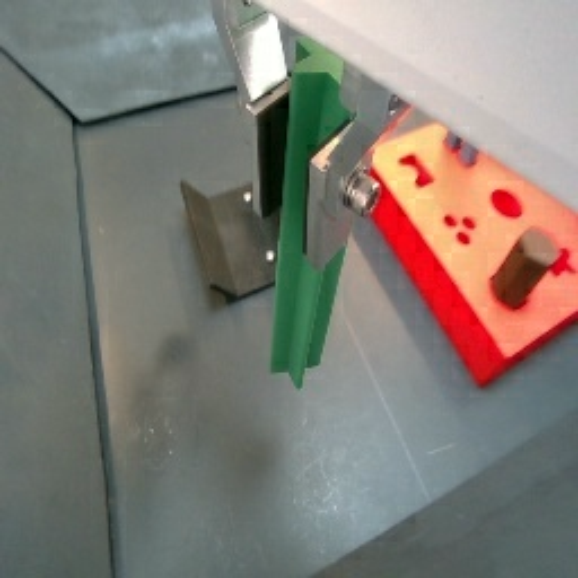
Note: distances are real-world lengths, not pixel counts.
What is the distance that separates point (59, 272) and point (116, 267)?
0.06 meters

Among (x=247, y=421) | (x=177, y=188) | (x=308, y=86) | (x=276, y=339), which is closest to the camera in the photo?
(x=308, y=86)

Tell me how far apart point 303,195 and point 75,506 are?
24.8 cm

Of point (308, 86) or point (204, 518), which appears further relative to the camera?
point (204, 518)

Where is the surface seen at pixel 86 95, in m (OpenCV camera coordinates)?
(-0.276, -0.205, 0.493)

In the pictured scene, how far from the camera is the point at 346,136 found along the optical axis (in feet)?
0.36

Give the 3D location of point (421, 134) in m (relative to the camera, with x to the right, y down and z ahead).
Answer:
(0.174, -0.146, 0.440)

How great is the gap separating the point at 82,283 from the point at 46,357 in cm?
8.4

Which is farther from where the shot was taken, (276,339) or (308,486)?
(308,486)

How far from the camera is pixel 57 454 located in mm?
269

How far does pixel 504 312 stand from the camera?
326 mm

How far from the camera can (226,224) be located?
42.0 cm

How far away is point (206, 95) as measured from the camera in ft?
1.79

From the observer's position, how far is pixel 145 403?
0.33 m

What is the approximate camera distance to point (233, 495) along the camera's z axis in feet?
0.97

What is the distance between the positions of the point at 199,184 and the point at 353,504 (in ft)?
1.10

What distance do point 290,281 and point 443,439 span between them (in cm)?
22.0

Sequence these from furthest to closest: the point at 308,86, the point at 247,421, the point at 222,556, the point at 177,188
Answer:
the point at 177,188 → the point at 247,421 → the point at 222,556 → the point at 308,86

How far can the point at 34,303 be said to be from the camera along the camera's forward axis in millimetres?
317

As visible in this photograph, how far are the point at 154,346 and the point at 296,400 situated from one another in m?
0.15

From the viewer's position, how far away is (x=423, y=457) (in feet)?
1.03

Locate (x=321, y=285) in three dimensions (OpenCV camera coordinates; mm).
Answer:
(21, -1, 189)

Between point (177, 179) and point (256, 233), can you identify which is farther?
point (177, 179)
